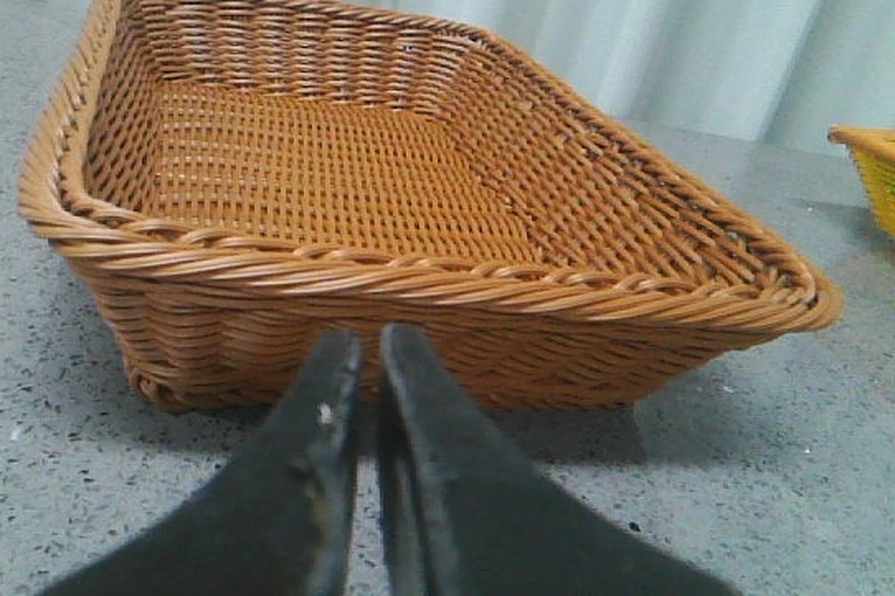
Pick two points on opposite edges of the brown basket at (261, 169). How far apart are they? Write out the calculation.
Real size ≈ 23.3 cm
Edges: (24, 169), (838, 296)
Apparent size = √((838 - 24)² + (296 - 169)²) = 824 px
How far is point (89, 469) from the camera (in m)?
0.206
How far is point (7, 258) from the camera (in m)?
0.285
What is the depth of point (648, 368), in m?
0.251
